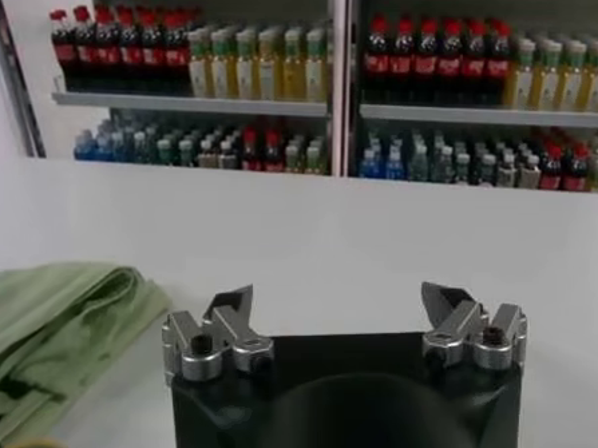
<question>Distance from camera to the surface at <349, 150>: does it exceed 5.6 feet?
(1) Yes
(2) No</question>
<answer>2</answer>
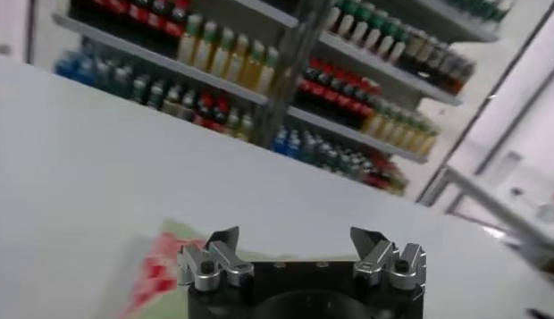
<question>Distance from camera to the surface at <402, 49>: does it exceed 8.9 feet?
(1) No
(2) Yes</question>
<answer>1</answer>
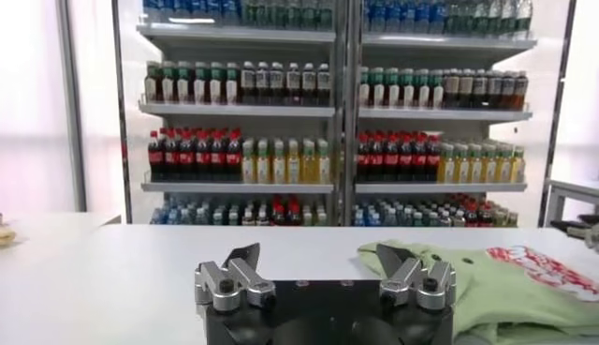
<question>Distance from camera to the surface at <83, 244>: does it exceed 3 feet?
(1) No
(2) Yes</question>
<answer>1</answer>
